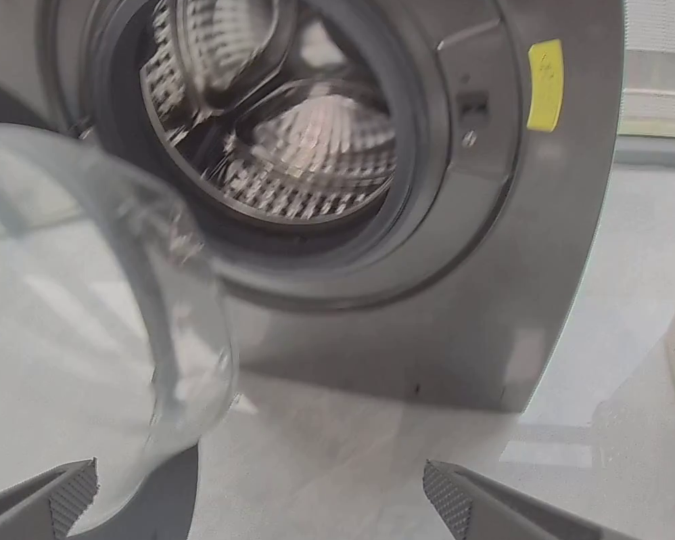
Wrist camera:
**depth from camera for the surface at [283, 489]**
Approx. 507 millimeters.

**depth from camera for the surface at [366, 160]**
Approx. 578 millimeters.

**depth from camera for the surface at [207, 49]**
Approx. 519 millimeters.

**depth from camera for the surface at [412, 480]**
Approx. 485 millimeters.

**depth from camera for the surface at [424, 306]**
Approx. 383 millimeters.

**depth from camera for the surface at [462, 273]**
Approx. 333 millimeters.

